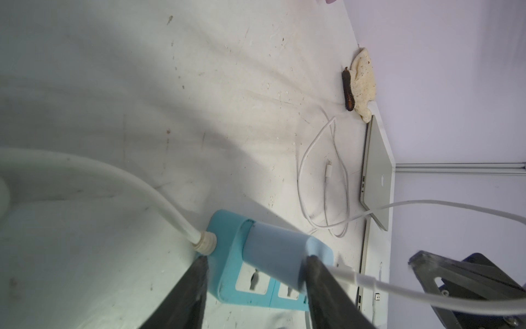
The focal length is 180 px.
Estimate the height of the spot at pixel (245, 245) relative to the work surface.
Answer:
Approx. 1.3 inches
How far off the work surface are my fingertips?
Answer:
Approx. 2.2 inches
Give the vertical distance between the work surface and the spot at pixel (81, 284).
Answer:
Approx. 0.0 inches
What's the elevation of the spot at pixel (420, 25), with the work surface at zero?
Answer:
Approx. 4.1 inches
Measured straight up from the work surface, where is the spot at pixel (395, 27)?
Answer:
Approx. 2.6 inches
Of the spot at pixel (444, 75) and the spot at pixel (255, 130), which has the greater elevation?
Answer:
The spot at pixel (444, 75)
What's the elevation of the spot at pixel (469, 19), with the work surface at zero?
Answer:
Approx. 6.8 inches
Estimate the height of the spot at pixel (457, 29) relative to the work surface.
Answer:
Approx. 6.2 inches
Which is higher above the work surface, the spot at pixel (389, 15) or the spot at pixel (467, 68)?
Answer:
The spot at pixel (467, 68)
